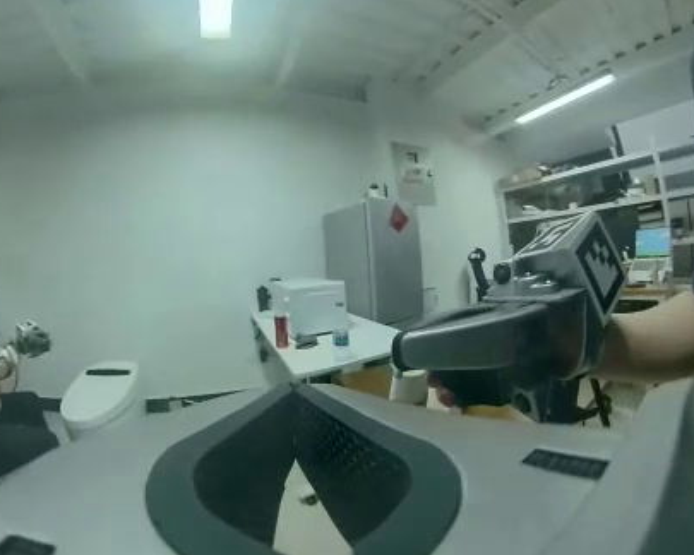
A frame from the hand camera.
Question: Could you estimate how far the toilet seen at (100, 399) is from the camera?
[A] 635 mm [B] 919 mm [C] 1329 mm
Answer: B

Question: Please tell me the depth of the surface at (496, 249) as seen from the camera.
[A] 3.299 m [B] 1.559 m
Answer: A

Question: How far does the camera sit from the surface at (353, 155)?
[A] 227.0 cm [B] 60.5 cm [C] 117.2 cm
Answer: A

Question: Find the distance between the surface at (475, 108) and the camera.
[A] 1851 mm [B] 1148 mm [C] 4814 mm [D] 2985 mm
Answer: D

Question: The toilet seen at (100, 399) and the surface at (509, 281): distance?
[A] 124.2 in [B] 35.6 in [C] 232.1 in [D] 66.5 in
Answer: D

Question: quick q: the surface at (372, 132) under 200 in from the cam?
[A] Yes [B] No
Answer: A

